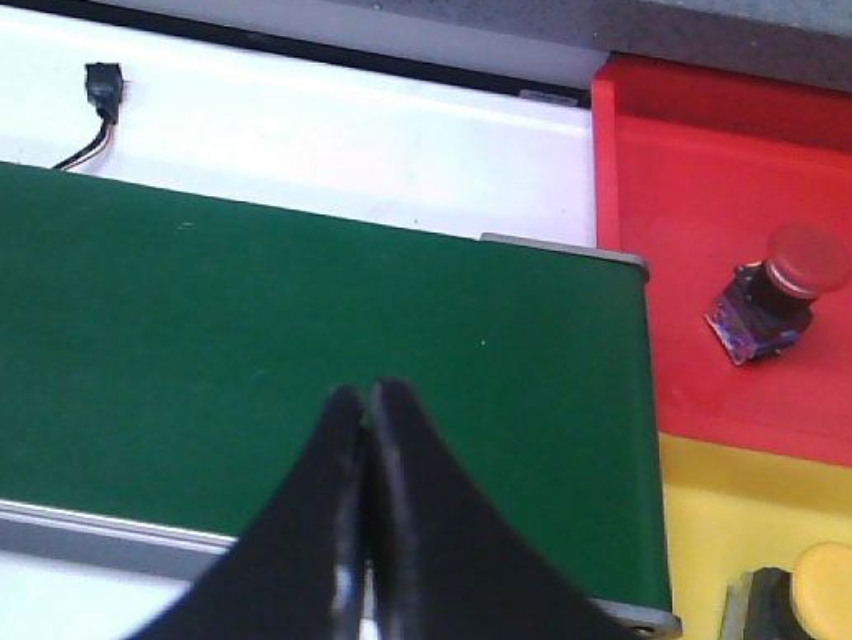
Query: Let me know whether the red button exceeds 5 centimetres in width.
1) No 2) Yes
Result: 1) No
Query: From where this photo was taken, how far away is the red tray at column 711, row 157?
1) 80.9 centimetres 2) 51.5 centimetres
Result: 2) 51.5 centimetres
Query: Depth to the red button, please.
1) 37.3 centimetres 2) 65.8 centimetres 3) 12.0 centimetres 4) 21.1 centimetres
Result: 1) 37.3 centimetres
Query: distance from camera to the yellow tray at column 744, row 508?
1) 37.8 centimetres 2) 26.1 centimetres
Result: 1) 37.8 centimetres
